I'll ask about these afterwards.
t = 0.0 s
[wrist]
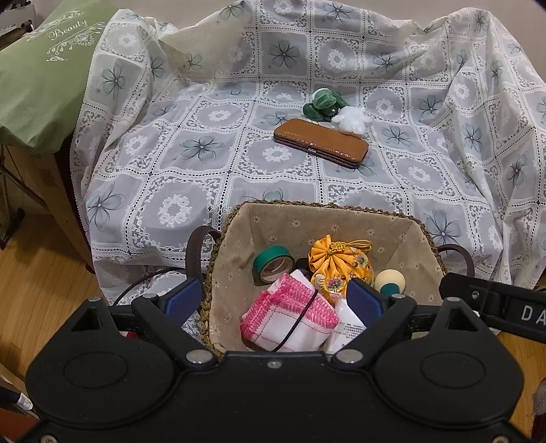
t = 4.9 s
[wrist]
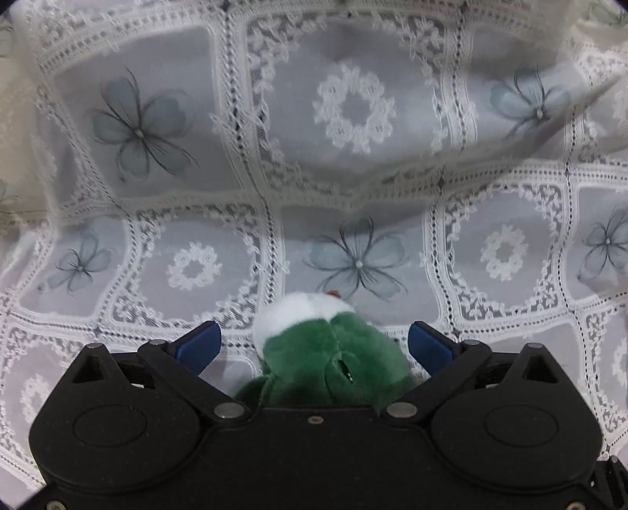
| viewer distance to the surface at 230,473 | 4.1 cm |
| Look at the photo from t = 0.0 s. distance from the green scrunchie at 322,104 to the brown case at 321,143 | 12.5 cm |
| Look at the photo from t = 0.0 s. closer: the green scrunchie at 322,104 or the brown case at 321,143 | The brown case |
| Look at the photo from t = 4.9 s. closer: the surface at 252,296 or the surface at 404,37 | The surface at 404,37 |
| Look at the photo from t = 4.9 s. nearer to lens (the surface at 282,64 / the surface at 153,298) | The surface at 282,64 |
